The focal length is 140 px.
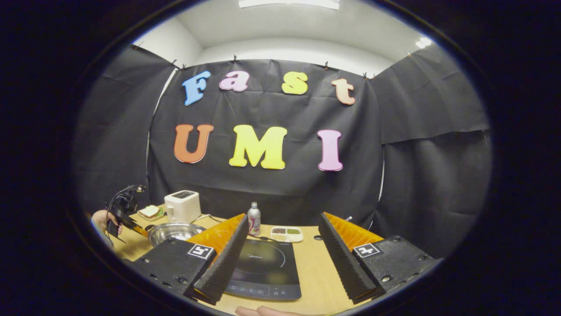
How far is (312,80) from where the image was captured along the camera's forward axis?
3.239 feet

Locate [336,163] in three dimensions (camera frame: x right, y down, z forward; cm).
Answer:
(35.9, 1.3, 88.3)

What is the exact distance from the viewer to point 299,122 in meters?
0.942

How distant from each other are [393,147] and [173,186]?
163.2 centimetres

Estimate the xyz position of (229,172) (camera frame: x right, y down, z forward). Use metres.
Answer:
(-0.339, 0.081, 0.870)

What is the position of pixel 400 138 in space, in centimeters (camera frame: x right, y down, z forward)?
(81.0, -18.3, 68.8)

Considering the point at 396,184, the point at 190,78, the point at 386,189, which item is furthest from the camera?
the point at 190,78

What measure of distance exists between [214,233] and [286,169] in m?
0.804

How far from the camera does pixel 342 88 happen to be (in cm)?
96.2

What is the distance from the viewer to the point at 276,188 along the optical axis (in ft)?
2.881

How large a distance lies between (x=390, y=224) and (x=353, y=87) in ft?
4.140

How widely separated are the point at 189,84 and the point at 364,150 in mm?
1595

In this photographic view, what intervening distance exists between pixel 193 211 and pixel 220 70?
129.3cm

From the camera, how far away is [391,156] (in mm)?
788

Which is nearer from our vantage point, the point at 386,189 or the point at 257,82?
the point at 386,189

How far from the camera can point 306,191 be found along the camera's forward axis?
2.873ft

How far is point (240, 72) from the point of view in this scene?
93.1cm

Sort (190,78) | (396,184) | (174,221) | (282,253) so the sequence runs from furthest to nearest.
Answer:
(190,78)
(396,184)
(174,221)
(282,253)

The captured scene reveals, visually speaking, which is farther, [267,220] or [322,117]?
[322,117]

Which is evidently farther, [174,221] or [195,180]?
[195,180]

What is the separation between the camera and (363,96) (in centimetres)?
92.9

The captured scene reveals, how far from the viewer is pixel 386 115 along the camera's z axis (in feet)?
2.694

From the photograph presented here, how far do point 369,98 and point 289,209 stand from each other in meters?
1.219
